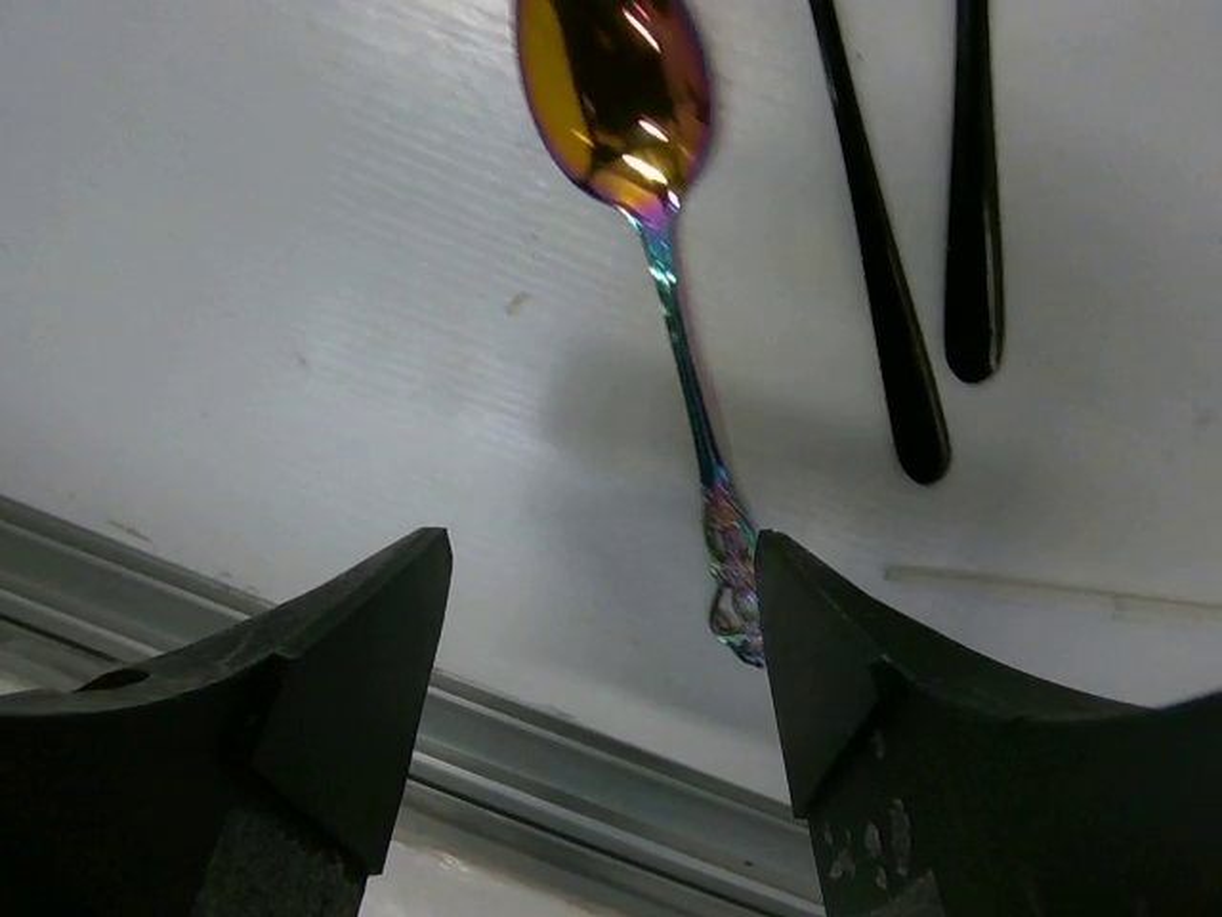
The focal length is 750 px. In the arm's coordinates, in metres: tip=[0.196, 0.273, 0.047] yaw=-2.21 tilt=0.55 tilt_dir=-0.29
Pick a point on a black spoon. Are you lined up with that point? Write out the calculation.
Black spoon: at (919, 425)
Where the gripper would land: (633, 484)
Offset right in the picture ≈ 0.063 m
Offset up in the picture ≈ 0.019 m
Picture right, in the arm's axes = (cos(yaw), sin(yaw)) = (cos(-2.21), sin(-2.21)) = (-0.597, -0.803)
Picture up, in the arm's axes = (-sin(yaw), cos(yaw)) = (0.803, -0.597)
Move = offset right · picture right + offset up · picture up = 0.063 · (-0.597, -0.803) + 0.019 · (0.803, -0.597) = (-0.022, -0.062) m
Goal = tip + move = (0.196, 0.273) + (-0.022, -0.062) = (0.174, 0.211) m
Length of the move = √((-0.022)² + (-0.062)²) = 0.066 m
Lined up (within 0.02 m)? 0.066 ≥ 0.02, so no
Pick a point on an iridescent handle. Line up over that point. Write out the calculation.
Iridescent handle: at (728, 524)
Where the gripper would land: (633, 484)
Offset right in the picture ≈ 0.022 m
Offset up in the picture ≈ -0.008 m
Picture right, in the arm's axes = (cos(yaw), sin(yaw)) = (cos(-2.21), sin(-2.21)) = (-0.597, -0.803)
Picture up, in the arm's axes = (-sin(yaw), cos(yaw)) = (0.803, -0.597)
Move = offset right · picture right + offset up · picture up = 0.022 · (-0.597, -0.803) + (-0.008) · (0.803, -0.597) = (-0.020, -0.013) m
Goal = tip + move = (0.196, 0.273) + (-0.020, -0.013) = (0.176, 0.260) m
Length of the move = √((-0.020)² + (-0.013)²) = 0.024 m
Lined up already (within 0.02 m)? 0.024 ≥ 0.02, so no
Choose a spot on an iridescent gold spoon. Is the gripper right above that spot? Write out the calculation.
Iridescent gold spoon: at (613, 67)
Where the gripper would land: (633, 484)
Offset right in the picture ≈ -0.001 m
Offset up in the picture ≈ 0.088 m
Picture right, in the arm's axes = (cos(yaw), sin(yaw)) = (cos(-2.21), sin(-2.21)) = (-0.597, -0.803)
Picture up, in the arm's axes = (-sin(yaw), cos(yaw)) = (0.803, -0.597)
Move = offset right · picture right + offset up · picture up = -0.001 · (-0.597, -0.803) + 0.088 · (0.803, -0.597) = (0.071, -0.052) m
Goal = tip + move = (0.196, 0.273) + (0.071, -0.052) = (0.267, 0.221) m
Length of the move = √(0.071² + (-0.052)²) = 0.088 m
Lined up (within 0.02 m)? 0.088 ≥ 0.02, so no
